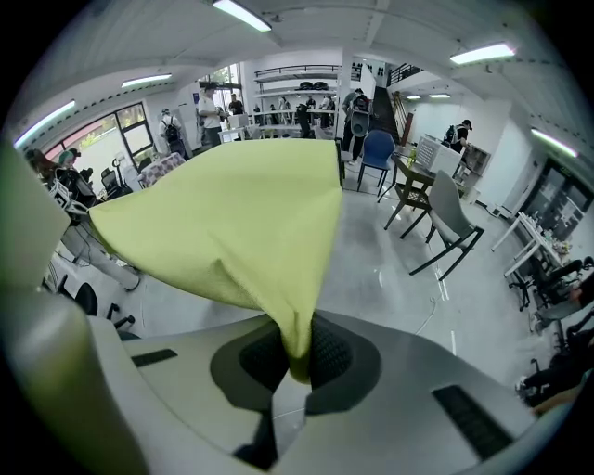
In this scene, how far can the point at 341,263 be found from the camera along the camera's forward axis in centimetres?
127.1

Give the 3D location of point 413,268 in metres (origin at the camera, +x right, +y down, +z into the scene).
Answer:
(1.158, 0.284, 1.199)

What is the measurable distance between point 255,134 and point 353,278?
398.5 centimetres

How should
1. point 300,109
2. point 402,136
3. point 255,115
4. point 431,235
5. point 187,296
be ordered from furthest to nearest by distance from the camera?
point 402,136
point 255,115
point 300,109
point 431,235
point 187,296

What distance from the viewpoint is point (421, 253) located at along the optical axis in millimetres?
1312

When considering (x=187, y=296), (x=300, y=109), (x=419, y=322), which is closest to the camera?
(x=419, y=322)

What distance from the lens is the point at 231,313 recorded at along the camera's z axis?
37.76 inches

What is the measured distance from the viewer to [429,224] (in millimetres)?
1631

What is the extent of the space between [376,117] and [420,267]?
422.9 cm

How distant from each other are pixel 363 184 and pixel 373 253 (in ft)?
5.164

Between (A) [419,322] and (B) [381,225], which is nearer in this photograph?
(A) [419,322]

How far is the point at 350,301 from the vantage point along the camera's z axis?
1.038m

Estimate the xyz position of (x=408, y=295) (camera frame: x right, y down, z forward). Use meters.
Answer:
(0.969, 0.488, 1.027)

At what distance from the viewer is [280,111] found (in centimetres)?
296.0

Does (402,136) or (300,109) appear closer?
(300,109)

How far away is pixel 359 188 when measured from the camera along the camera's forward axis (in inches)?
86.41

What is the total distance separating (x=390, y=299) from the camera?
1023 millimetres

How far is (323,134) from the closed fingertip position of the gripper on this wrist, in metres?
2.428

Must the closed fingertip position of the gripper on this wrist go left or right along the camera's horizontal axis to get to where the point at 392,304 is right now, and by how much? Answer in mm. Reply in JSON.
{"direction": "right", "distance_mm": 771}

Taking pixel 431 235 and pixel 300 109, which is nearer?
pixel 431 235

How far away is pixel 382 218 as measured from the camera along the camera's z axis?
1.695 m

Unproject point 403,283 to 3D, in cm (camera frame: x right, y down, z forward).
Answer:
(95.6, 39.5, 110.7)

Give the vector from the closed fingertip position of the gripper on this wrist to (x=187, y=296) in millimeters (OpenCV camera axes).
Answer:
(-992, 444, 911)

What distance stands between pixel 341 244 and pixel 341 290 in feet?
1.638

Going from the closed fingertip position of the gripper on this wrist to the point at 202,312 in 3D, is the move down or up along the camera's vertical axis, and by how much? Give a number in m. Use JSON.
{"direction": "down", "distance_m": 0.530}

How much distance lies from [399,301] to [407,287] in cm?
18.9

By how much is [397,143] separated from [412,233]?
6.125 meters
